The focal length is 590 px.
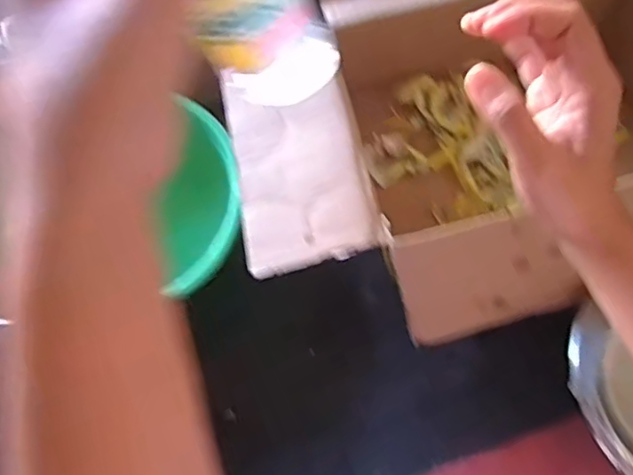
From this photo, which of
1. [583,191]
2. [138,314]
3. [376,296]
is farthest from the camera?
[376,296]

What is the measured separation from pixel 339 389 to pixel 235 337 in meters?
0.117

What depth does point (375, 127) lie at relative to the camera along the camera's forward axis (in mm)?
665

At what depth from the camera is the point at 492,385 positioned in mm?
561

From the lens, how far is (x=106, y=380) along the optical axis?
0.594ft

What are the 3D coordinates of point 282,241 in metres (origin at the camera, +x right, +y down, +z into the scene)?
(-0.028, 0.001, 0.535)

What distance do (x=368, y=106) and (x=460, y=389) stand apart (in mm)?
325

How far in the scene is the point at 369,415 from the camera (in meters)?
0.589

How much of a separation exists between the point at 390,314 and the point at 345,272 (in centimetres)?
6.4

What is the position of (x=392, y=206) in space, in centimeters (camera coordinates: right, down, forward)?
(8.7, -3.6, 64.9)

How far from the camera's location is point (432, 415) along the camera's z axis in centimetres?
56.9

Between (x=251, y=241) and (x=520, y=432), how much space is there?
306 mm

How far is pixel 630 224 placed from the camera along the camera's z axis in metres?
0.280

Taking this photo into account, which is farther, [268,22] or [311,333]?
[311,333]

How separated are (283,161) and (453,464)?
322 millimetres

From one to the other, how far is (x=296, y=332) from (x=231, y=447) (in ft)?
0.397

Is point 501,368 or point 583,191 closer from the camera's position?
point 583,191

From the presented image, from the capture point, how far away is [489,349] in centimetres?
56.4

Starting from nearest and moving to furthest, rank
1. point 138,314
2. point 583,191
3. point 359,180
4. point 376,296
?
point 138,314 < point 583,191 < point 359,180 < point 376,296

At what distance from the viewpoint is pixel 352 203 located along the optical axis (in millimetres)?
528

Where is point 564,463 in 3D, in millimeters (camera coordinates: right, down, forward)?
(228, 205, 538)

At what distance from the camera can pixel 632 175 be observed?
0.630 meters

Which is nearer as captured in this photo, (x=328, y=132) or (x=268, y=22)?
(x=268, y=22)
